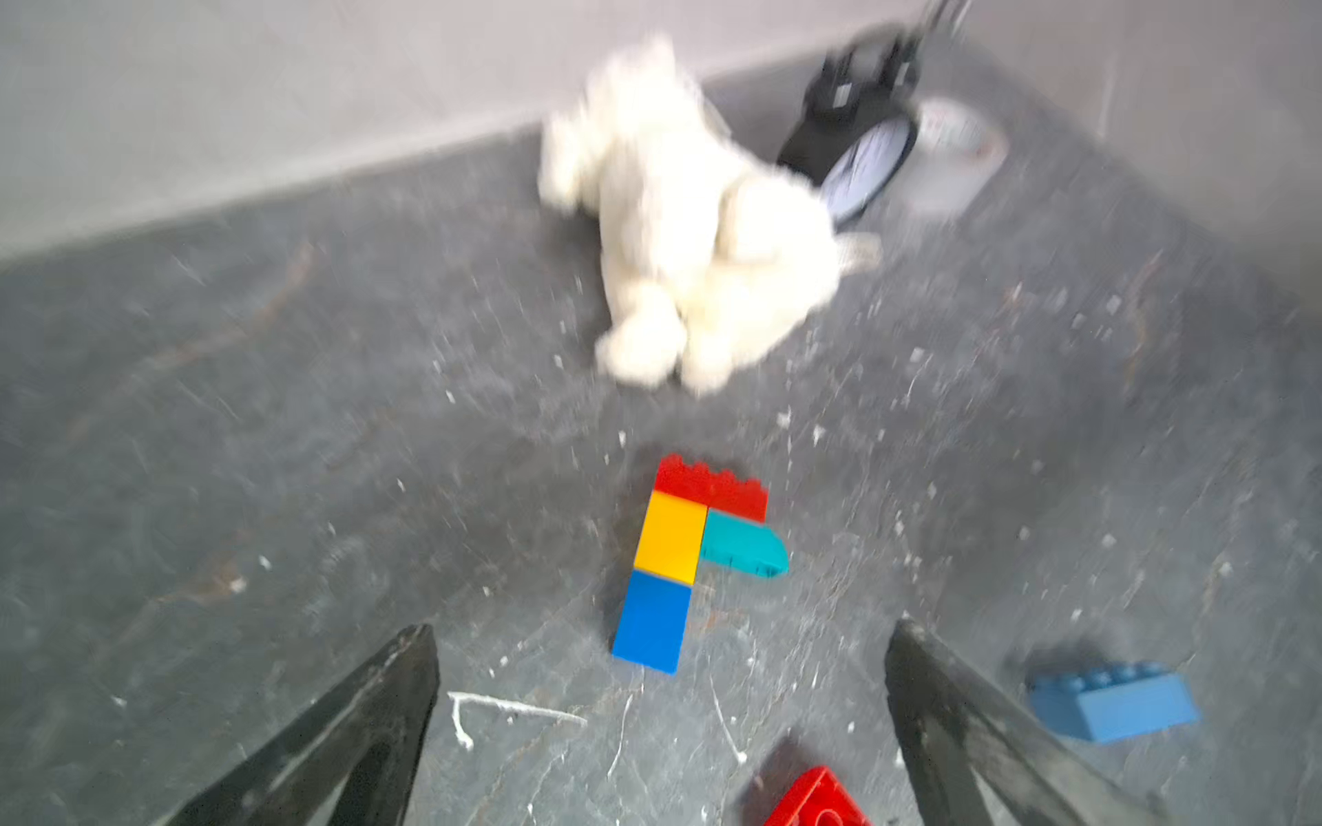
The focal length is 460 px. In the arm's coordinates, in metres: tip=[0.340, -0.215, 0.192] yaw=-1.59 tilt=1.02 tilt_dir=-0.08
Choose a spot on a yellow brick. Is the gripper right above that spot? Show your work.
Yellow brick: at (677, 517)
Spot straight below the gripper: (626, 682)
Offset right in the picture ≈ 0.024 m
Offset up in the picture ≈ 0.070 m
Picture right, in the arm's axes = (cos(yaw), sin(yaw)) = (cos(-1.59), sin(-1.59)) = (-0.019, -1.000)
Picture up, in the arm's axes = (-sin(yaw), cos(yaw)) = (1.000, -0.019)
Move = offset right × picture right + offset up × picture up = 0.024 × (-0.019, -1.000) + 0.070 × (1.000, -0.019) = (0.070, -0.025) m
Target = tip + move = (0.340, -0.215) + (0.070, -0.025) = (0.410, -0.240) m
Distance to move = √(0.070² + (-0.025)²) = 0.074 m
Lined up (within 0.02 m)? 0.074 ≥ 0.02, so no
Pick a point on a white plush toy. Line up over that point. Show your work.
White plush toy: at (723, 250)
Spot straight below the gripper: (626, 682)
Offset right in the picture ≈ 0.040 m
Offset up in the picture ≈ 0.183 m
Picture right, in the arm's axes = (cos(yaw), sin(yaw)) = (cos(-1.59), sin(-1.59)) = (-0.019, -1.000)
Picture up, in the arm's axes = (-sin(yaw), cos(yaw)) = (1.000, -0.019)
Move = offset right × picture right + offset up × picture up = 0.040 × (-0.019, -1.000) + 0.183 × (1.000, -0.019) = (0.182, -0.043) m
Target = tip + move = (0.340, -0.215) + (0.182, -0.043) = (0.522, -0.258) m
Distance to move = √(0.182² + (-0.043)²) = 0.187 m
Lined up already (within 0.02 m)? 0.187 ≥ 0.02, so no
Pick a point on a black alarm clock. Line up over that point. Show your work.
Black alarm clock: at (847, 147)
Spot straight below the gripper: (626, 682)
Offset right in the picture ≈ 0.135 m
Offset up in the picture ≈ 0.291 m
Picture right, in the arm's axes = (cos(yaw), sin(yaw)) = (cos(-1.59), sin(-1.59)) = (-0.019, -1.000)
Picture up, in the arm's axes = (-sin(yaw), cos(yaw)) = (1.000, -0.019)
Move = offset right × picture right + offset up × picture up = 0.135 × (-0.019, -1.000) + 0.291 × (1.000, -0.019) = (0.288, -0.141) m
Target = tip + move = (0.340, -0.215) + (0.288, -0.141) = (0.628, -0.356) m
Distance to move = √(0.288² + (-0.141)²) = 0.321 m
Lined up already (within 0.02 m)? 0.321 ≥ 0.02, so no
